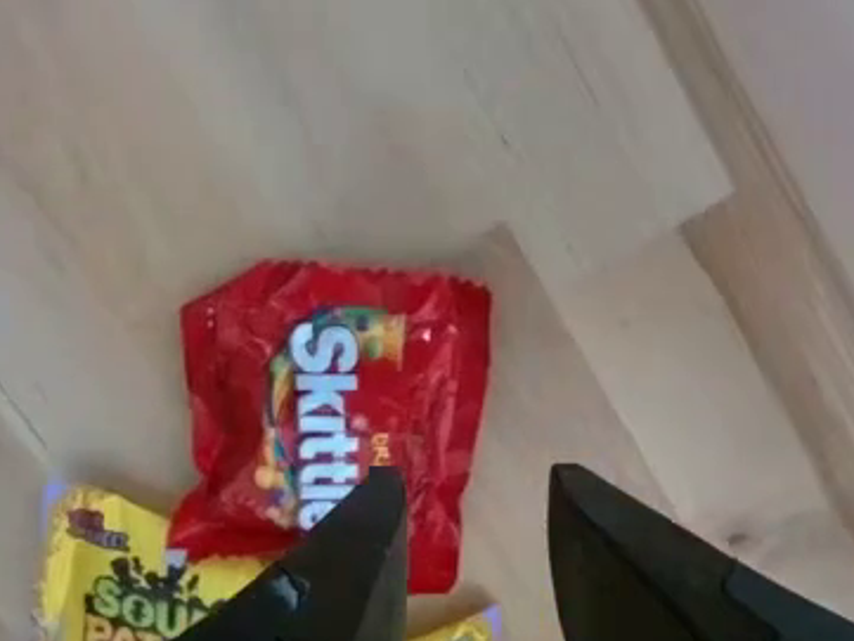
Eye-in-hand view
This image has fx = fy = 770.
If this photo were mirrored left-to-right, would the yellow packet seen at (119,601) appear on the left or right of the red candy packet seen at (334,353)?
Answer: right
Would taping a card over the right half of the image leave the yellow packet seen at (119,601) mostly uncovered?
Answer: yes
